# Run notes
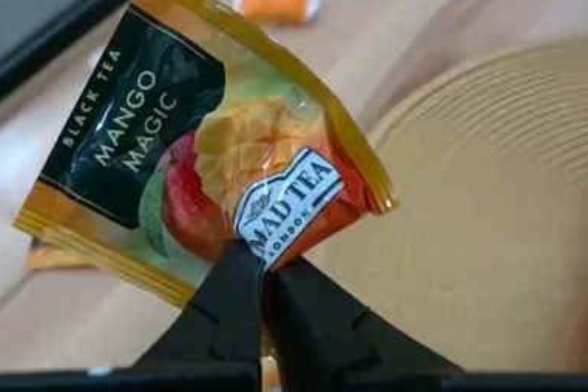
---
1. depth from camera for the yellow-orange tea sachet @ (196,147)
10.7 centimeters
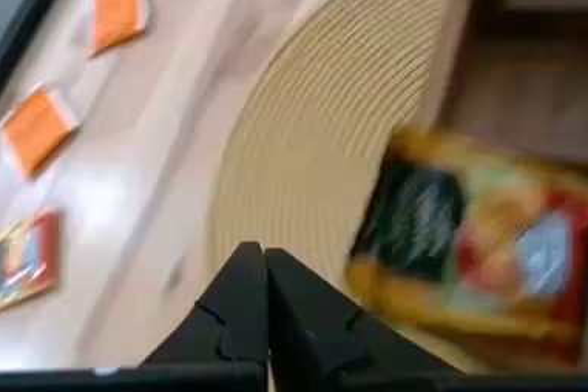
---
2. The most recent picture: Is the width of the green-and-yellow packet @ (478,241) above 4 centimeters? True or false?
True
